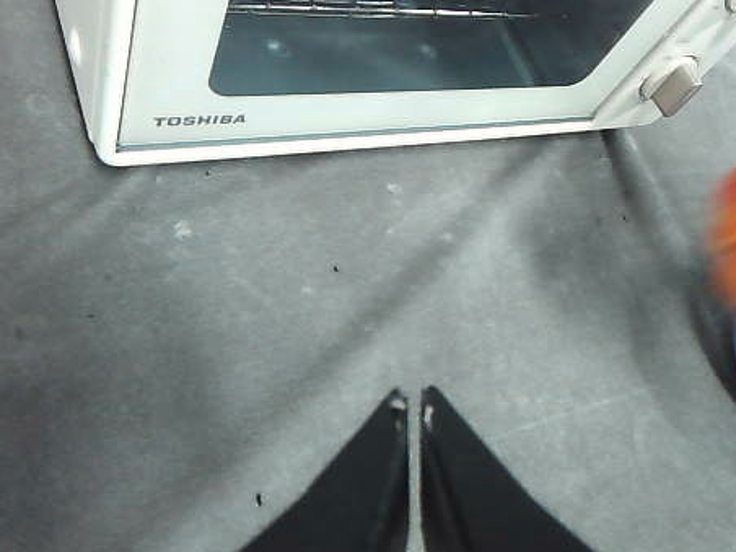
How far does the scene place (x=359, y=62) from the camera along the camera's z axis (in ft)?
1.437

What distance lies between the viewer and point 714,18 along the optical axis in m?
0.401

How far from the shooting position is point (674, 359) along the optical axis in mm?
439

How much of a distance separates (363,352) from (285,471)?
2.74 inches

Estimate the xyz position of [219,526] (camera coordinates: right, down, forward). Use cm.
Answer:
(-5.9, 10.0, 30.8)

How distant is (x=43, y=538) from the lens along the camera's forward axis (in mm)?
286

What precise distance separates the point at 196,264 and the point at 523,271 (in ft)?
0.612

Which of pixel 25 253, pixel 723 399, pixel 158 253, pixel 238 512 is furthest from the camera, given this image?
pixel 723 399

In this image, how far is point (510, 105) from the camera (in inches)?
16.84

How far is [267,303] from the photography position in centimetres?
36.2

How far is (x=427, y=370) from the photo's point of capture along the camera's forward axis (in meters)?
0.375

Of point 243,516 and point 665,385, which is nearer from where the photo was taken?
point 243,516

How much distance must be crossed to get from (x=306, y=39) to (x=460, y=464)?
1.241 ft

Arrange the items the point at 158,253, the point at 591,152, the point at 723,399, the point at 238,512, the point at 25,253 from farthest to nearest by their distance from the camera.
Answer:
the point at 591,152 → the point at 723,399 → the point at 158,253 → the point at 25,253 → the point at 238,512

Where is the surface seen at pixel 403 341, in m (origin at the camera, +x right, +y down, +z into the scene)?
(0.018, 0.033, 0.378)

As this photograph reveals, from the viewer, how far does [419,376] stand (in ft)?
1.218

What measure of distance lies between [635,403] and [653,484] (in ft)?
0.146

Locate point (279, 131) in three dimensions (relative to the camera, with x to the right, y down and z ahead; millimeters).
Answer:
(-43, -71, 363)

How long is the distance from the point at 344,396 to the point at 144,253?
0.115 metres

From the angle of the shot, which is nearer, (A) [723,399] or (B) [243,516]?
(B) [243,516]

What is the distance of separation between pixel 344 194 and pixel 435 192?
5.9 cm

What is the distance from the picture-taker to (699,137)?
1.834ft

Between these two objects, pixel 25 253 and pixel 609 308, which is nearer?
pixel 25 253
